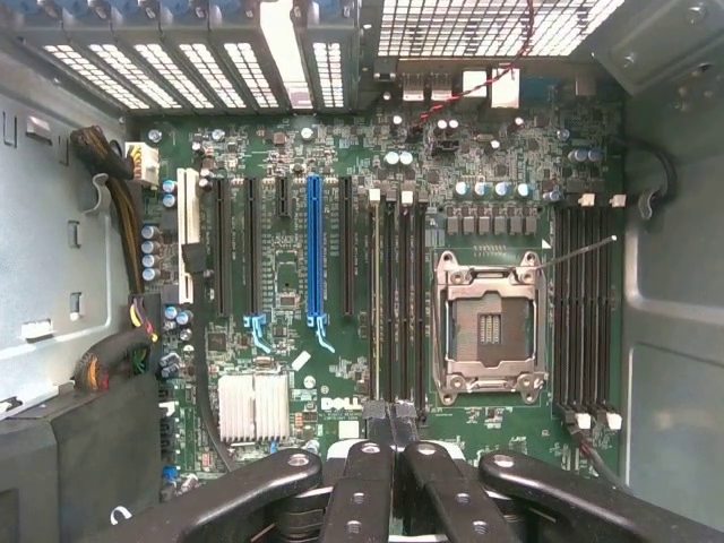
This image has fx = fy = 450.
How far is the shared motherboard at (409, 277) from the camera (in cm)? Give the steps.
Actual size ~ 32.4 cm
Edge pixels: (148, 281), (619, 275)
Apparent size = sqrt((619 - 148)**2 + (281 - 275)**2) = 471 px
Distance from the camera = focal length * actual size / apparent size = 450 * 32.4 / 471 = 31.0 cm
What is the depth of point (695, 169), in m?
0.246
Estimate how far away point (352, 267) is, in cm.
30.0
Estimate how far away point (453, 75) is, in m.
0.282
